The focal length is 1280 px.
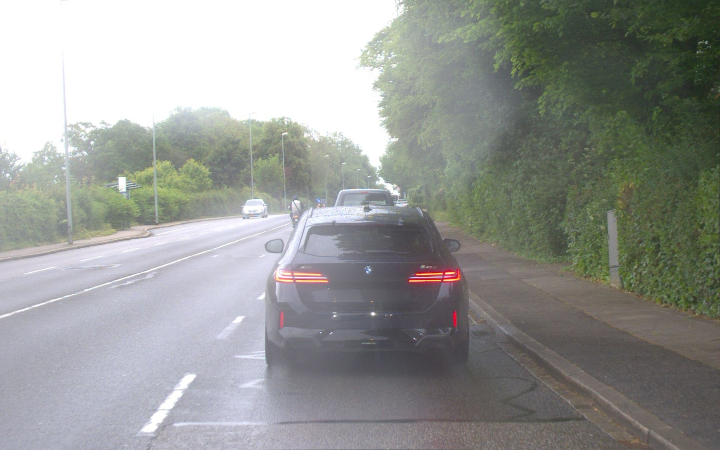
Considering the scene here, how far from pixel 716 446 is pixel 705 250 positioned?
729 centimetres

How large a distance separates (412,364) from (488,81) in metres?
20.2

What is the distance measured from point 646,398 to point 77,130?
1793 inches

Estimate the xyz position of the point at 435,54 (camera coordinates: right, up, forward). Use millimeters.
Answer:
(2056, 4316, 33682)

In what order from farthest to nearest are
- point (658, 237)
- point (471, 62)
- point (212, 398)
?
1. point (471, 62)
2. point (658, 237)
3. point (212, 398)

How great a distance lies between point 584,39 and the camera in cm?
1930

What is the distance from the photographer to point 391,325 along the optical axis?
10.7 metres

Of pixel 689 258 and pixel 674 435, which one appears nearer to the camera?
pixel 674 435

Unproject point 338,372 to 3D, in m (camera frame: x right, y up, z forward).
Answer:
(-0.16, -1.26, 10.71)

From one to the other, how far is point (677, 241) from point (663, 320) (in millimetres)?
1546

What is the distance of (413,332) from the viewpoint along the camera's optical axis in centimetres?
1072

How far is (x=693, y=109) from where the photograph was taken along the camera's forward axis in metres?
16.7

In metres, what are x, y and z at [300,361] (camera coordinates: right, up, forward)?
(-0.48, -1.18, 10.83)

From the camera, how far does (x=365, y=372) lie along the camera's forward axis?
1070cm

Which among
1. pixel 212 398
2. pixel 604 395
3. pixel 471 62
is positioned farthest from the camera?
pixel 471 62

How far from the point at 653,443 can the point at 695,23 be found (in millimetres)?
6492

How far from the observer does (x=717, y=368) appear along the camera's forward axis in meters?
10.7

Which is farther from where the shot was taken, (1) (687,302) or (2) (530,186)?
(2) (530,186)

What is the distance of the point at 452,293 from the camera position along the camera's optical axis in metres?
10.8

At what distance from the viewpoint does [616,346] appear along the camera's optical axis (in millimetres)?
12349

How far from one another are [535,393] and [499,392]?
0.30 m

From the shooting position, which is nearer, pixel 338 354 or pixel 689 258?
pixel 338 354

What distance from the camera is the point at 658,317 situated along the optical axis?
49.6ft
